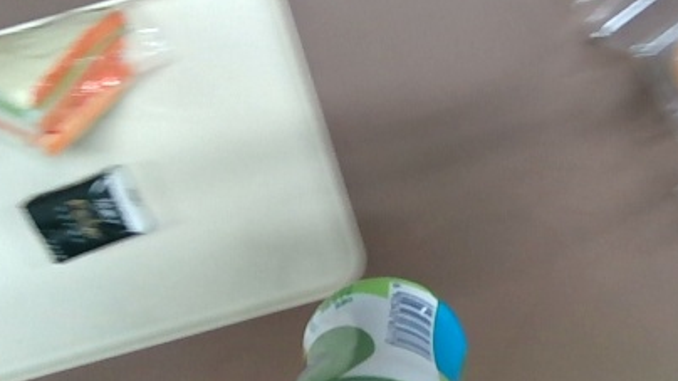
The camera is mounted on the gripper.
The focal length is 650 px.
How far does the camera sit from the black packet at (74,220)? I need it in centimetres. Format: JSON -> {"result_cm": 48.3}
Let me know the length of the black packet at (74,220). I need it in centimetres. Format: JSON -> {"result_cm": 7.6}
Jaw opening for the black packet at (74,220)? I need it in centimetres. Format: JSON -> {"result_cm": 4.9}
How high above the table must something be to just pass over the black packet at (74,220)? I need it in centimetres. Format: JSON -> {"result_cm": 2.9}
